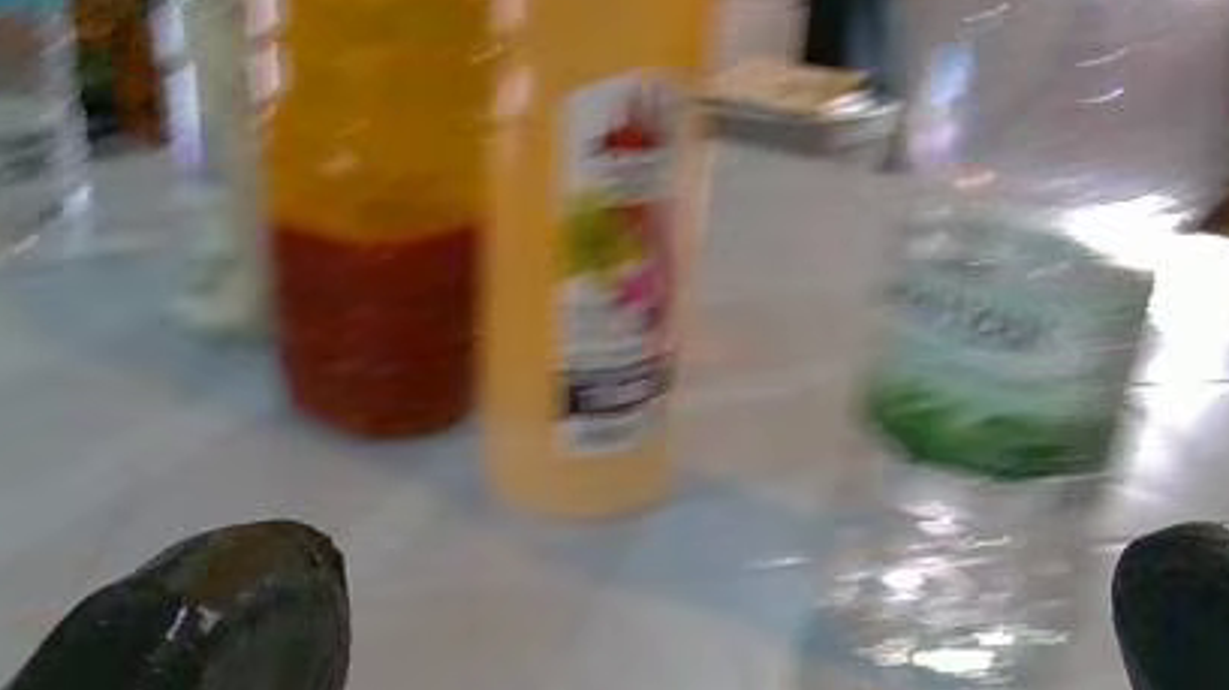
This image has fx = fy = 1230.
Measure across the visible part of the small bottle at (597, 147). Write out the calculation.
Real span ≈ 4.8 cm
Edge pixels: (494, 139), (699, 155)
Apparent span = sqrt((699 - 494)^2 + (155 - 139)^2) = 206 px
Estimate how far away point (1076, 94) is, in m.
0.211
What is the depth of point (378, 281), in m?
0.326
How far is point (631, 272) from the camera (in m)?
0.283
